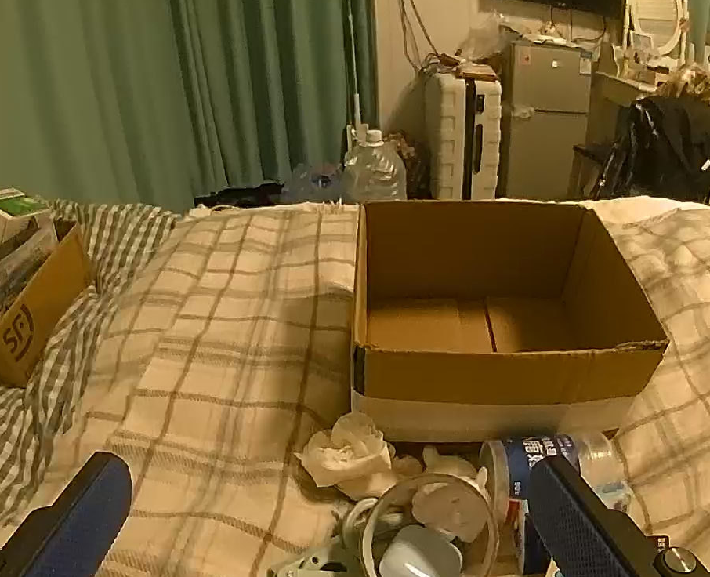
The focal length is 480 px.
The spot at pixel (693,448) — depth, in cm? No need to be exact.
I'd say 29 centimeters.
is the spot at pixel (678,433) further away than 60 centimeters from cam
no
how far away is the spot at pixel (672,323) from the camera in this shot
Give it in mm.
388 millimeters or so.
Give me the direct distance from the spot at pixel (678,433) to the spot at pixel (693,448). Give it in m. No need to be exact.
Around 0.02 meters, point to point.
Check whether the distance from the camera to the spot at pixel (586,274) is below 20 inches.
yes
